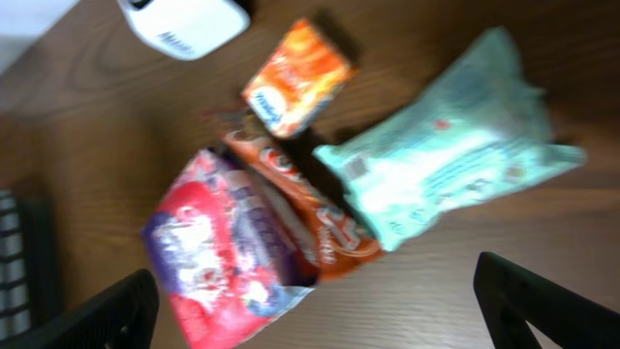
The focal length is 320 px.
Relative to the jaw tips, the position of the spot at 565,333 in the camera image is lower.
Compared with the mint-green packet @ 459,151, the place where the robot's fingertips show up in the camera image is lower.
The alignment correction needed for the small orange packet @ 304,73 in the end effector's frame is 0.1 inches to the left and 1.7 inches up.
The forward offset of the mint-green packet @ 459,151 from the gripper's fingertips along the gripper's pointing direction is 3.1 inches.
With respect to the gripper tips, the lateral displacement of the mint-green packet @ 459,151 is 3.1 inches to the right.
